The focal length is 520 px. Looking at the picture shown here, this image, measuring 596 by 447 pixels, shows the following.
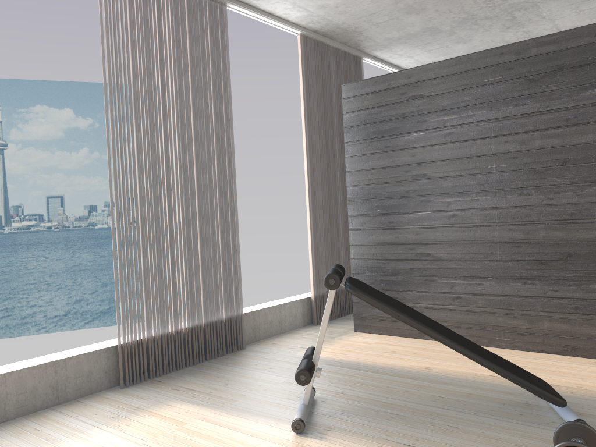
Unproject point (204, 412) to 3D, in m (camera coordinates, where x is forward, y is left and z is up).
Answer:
(2.76, 0.50, -1.01)

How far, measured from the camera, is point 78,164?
30.6 metres

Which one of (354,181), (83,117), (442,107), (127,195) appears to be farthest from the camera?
(83,117)

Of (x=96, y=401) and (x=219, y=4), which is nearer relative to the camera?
(x=96, y=401)

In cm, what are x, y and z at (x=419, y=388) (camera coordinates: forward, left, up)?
(296, -70, -95)

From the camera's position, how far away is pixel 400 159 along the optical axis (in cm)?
415

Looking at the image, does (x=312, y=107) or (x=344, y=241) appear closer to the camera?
(x=312, y=107)

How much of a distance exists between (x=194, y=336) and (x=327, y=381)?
1.07 metres

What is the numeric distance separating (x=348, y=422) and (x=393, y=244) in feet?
6.40

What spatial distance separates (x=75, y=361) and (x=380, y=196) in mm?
2560

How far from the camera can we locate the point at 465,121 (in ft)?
12.5

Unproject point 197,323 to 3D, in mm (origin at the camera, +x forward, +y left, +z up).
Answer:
(3763, 736, -732)

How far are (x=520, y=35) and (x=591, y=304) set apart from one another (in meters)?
3.16

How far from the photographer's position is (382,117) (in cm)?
423

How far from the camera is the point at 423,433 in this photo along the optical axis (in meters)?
2.36

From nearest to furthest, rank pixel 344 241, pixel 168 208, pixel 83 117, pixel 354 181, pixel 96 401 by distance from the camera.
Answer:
1. pixel 96 401
2. pixel 168 208
3. pixel 354 181
4. pixel 344 241
5. pixel 83 117

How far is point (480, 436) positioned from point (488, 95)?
239cm

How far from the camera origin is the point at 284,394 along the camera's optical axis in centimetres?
298

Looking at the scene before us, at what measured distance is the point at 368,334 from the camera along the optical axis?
4.36m

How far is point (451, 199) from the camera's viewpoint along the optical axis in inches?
153

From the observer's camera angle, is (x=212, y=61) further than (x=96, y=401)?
Yes

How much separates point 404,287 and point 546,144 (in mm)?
1497

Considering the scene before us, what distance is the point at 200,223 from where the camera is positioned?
378 centimetres
